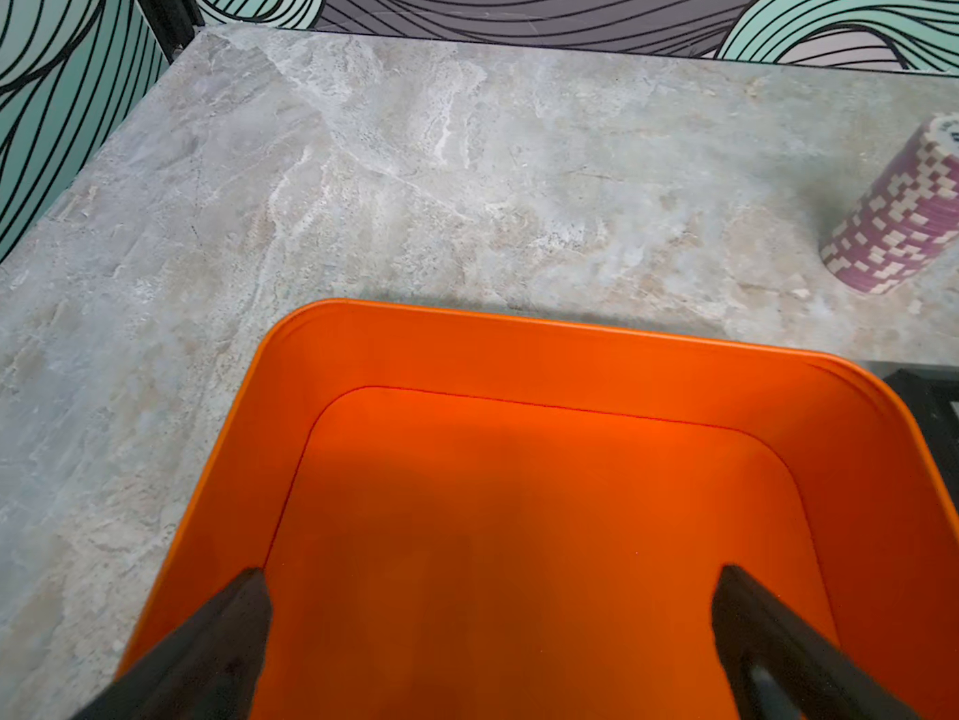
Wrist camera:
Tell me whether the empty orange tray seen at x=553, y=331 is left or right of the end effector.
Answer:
Right
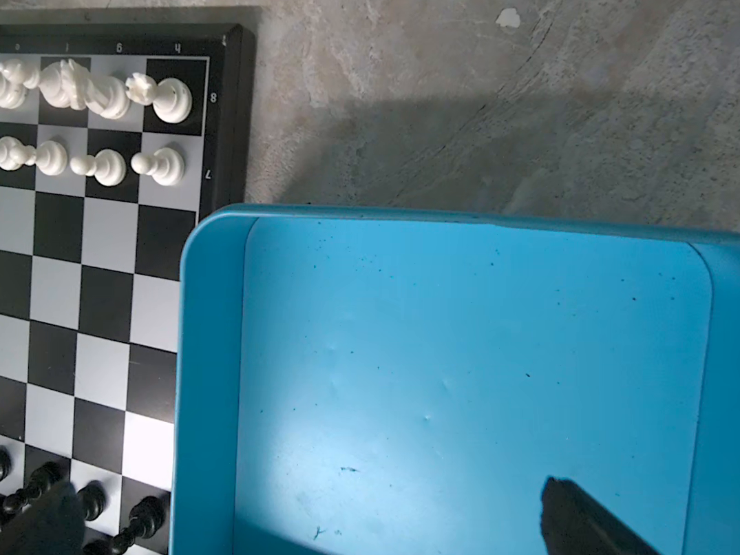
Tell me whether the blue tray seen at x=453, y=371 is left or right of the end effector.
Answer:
Right
